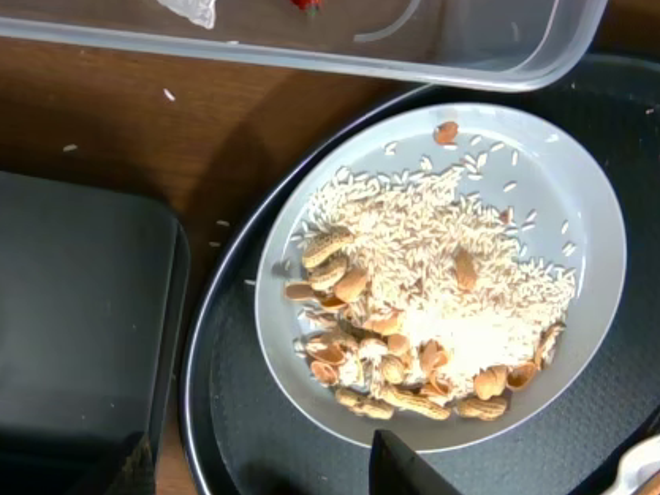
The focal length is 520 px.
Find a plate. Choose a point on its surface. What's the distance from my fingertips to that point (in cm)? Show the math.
Where the fingertips would meet: pixel (260, 457), depth ≈ 9.5 cm
Plate: pixel (543, 177), depth ≈ 25.2 cm
Forward = object depth - fingertip depth = 25.2 - 9.5 = 15.7 cm
Right of the fingertips ≈ 13.8 cm
Down from the fingertips ≈ -8.2 cm
Distance = sqrt(forward^2 + right^2 + down^2) = sqrt(15.7^2 + 13.8^2 + (-8.2)^2) = 22.5 cm
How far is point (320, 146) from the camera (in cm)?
22.9
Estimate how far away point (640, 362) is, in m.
0.298
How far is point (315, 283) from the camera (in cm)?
25.1
